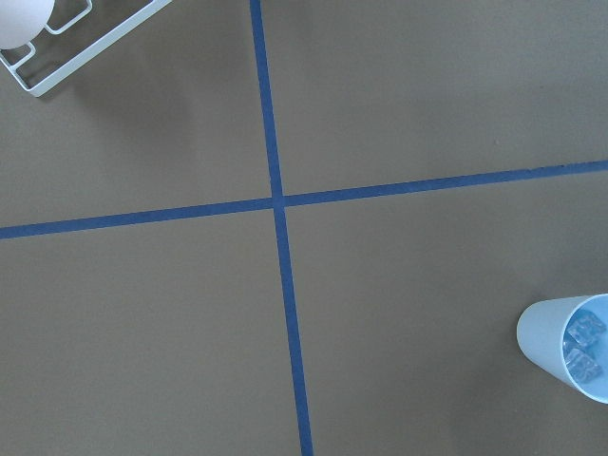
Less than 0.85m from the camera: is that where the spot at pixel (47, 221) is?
yes

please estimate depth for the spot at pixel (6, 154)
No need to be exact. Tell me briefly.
0.39m from the camera.

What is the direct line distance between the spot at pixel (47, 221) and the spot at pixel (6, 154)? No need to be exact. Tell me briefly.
Close to 0.07m.

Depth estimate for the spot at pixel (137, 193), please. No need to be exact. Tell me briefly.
Close to 0.39m.

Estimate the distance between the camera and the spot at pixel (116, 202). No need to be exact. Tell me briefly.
Roughly 0.39m from the viewpoint.

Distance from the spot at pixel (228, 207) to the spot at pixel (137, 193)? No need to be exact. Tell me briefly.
Looks like 0.08m.

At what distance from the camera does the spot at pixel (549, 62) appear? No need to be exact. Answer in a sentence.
Its depth is about 0.42m.

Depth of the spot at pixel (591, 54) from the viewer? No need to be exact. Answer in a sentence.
I'd estimate 0.42m.

